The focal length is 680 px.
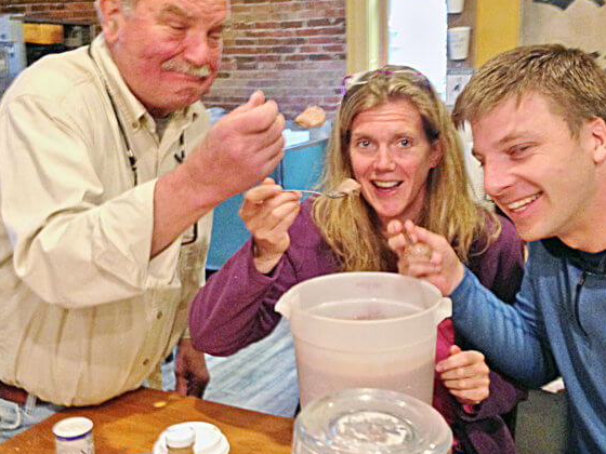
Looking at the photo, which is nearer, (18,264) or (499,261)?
(18,264)

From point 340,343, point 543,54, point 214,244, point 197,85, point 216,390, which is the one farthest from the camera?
point 214,244

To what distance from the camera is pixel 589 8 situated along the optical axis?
3.05 meters

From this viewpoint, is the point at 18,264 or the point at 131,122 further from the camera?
the point at 131,122

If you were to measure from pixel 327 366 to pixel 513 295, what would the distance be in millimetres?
724

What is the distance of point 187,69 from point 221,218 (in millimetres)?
3303

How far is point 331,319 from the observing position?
102cm

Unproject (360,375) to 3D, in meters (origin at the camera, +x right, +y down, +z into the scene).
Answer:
(0.09, 0.23, 1.03)

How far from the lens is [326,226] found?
1.60 meters

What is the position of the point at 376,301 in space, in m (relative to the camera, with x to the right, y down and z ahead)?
(0.14, 0.14, 1.27)

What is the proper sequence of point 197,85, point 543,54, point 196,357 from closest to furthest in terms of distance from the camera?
point 543,54, point 197,85, point 196,357

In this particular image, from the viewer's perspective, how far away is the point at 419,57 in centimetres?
589

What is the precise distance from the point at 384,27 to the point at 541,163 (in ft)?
16.4

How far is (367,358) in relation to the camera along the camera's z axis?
3.36 ft

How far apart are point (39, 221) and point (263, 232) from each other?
41 cm

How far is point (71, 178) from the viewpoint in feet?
4.04

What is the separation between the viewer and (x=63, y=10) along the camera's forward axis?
7.20 m

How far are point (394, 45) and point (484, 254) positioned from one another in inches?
182

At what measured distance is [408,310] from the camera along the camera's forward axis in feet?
4.10

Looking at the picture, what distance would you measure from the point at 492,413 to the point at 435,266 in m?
0.34

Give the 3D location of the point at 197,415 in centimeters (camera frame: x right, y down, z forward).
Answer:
(-22, 39, 140)

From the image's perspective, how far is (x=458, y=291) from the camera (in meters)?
1.36

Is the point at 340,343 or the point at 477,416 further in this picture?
the point at 477,416
